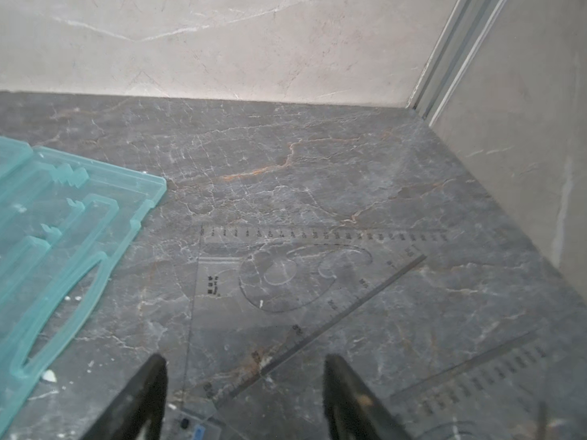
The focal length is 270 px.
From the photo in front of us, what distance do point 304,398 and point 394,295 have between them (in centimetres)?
10.1

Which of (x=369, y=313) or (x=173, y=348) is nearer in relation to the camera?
(x=173, y=348)

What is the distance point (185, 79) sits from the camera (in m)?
0.37

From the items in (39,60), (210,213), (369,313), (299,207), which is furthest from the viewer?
(39,60)

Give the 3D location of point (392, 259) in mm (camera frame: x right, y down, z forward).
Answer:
(80, 31, 245)

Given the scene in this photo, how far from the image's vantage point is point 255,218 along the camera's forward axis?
0.24m

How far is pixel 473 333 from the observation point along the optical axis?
0.711 feet

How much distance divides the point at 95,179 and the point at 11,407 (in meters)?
0.17

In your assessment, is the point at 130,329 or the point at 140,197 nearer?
the point at 130,329

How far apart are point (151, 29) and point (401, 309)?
0.41m

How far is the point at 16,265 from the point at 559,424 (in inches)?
14.39

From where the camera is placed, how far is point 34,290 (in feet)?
0.53

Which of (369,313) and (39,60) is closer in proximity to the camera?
(369,313)

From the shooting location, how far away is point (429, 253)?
0.26 m

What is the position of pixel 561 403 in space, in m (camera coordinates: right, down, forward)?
(0.161, 0.105, 0.199)

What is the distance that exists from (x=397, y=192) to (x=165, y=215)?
0.777 feet

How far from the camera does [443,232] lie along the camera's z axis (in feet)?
0.91

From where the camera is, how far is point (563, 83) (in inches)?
12.87

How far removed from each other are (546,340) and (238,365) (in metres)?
0.22

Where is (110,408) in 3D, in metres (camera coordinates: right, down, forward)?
(-0.042, 0.041, 0.057)

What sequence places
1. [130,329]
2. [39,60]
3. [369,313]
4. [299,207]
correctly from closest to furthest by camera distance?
[130,329], [369,313], [299,207], [39,60]

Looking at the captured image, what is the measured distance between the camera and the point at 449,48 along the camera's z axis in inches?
16.53

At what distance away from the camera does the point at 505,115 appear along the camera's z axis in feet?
1.25
